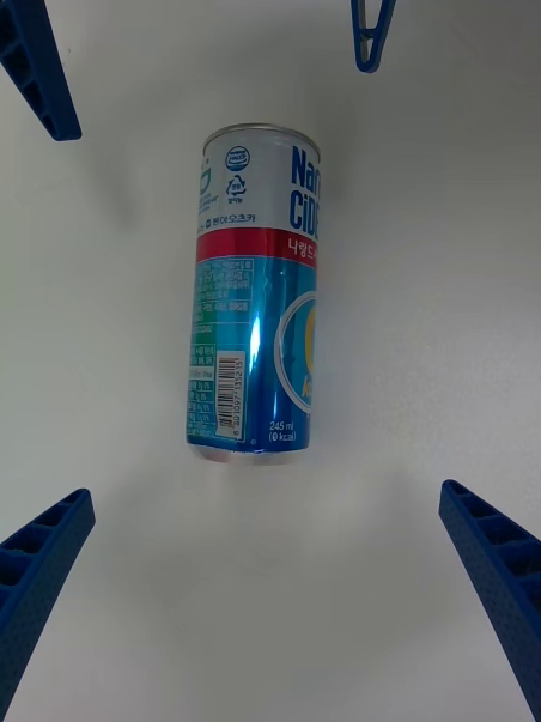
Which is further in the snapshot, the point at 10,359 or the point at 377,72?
the point at 10,359

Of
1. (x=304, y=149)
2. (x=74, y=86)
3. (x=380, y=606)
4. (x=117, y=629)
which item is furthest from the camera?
(x=74, y=86)

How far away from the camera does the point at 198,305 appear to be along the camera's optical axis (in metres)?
0.191

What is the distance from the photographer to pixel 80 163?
10.23 inches

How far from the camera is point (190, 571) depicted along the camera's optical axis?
232 millimetres

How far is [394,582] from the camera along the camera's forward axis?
20.7 centimetres

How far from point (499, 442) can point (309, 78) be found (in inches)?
7.58

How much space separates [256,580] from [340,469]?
6.7 centimetres

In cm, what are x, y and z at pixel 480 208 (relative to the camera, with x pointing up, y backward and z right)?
(6.7, -20.5, 9.2)

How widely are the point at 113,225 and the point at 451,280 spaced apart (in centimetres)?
17.5

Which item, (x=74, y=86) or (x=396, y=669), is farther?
(x=74, y=86)

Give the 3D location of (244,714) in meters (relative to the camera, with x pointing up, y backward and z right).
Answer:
(-0.169, -0.221, -0.012)

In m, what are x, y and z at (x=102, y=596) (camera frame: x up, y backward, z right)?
(-0.124, -0.244, -0.088)

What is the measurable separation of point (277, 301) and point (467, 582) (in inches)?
5.71

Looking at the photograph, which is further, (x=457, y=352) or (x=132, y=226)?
(x=132, y=226)

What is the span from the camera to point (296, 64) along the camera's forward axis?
0.232 metres

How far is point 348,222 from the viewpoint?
0.727 feet

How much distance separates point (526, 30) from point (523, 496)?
0.658ft

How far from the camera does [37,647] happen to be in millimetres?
251

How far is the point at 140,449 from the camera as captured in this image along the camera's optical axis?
242mm

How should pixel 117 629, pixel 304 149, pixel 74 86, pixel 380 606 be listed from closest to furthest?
pixel 304 149
pixel 380 606
pixel 117 629
pixel 74 86

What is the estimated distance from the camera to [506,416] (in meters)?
0.199

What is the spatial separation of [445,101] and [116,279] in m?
0.181
